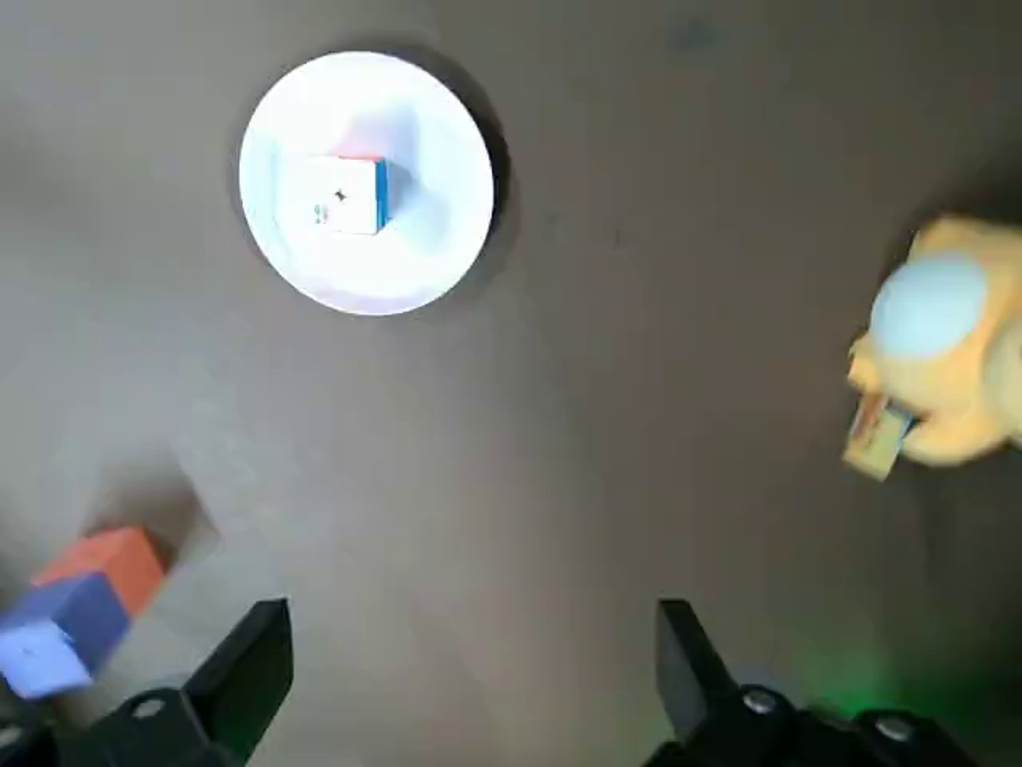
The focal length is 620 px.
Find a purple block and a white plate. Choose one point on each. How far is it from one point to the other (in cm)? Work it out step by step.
Purple block: at (66, 623), depth ≈ 45.2 cm
White plate: at (353, 103), depth ≈ 43.8 cm
Gap across the image ≈ 43.4 cm
Depth gap = 45.2 - 43.8 = 1.4 cm
Straight-line distance = sqrt(gap across the image^2 + depth gap^2) = sqrt(43.4^2 + 1.4^2) = 43.4 cm
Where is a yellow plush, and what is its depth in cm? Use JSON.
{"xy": [938, 350], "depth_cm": 41.4}
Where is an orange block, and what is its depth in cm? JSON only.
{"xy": [122, 555], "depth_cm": 52.6}
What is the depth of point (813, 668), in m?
0.65
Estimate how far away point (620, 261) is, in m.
0.49
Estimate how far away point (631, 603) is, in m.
0.61
